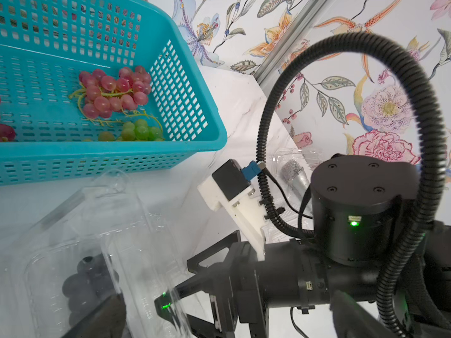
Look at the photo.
left-right and up-down from the tool axis to the teal basket @ (21, 46): Left by 0.281 m, up by 0.115 m.
axial distance tip to the teal basket @ (21, 46): 0.274 m.
jaw tip to the silver microphone @ (292, 171) distance: 0.437 m.
